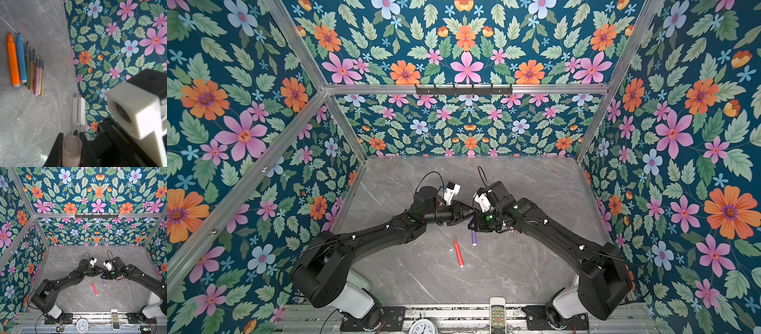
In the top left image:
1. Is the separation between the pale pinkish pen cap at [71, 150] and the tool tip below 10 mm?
Nope
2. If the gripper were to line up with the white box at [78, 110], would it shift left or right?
Right
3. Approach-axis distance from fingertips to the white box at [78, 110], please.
347 mm
